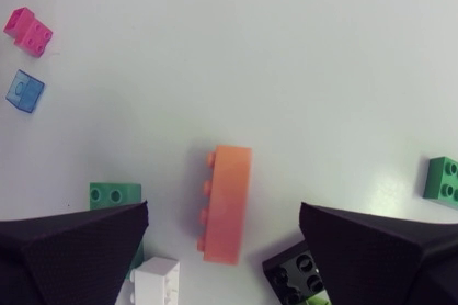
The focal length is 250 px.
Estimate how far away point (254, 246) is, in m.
0.15
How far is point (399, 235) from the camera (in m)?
0.05
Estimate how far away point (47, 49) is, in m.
0.19
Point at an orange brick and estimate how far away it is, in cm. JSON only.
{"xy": [226, 189], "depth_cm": 12.7}
